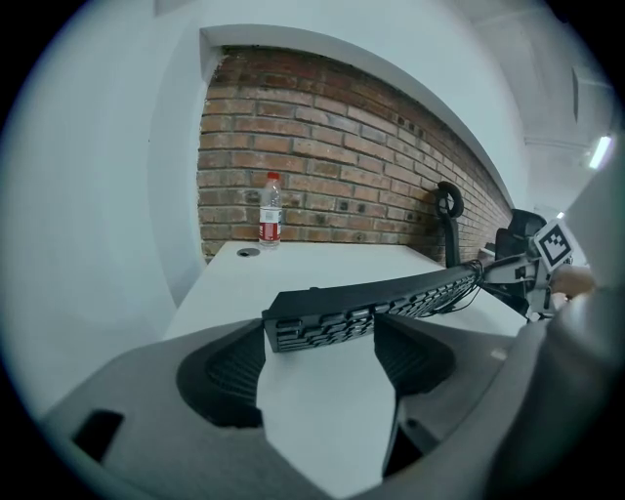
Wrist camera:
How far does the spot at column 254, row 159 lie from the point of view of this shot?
Somewhere near 16 in.
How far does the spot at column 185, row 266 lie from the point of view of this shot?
Somewhere near 14 in.
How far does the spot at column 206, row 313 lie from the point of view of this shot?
Somewhere near 7 in.
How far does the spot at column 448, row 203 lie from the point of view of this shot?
Somewhere near 24 in.
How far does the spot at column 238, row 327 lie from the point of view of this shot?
Somewhere near 3 in.
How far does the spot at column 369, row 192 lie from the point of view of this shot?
Somewhere near 21 in.
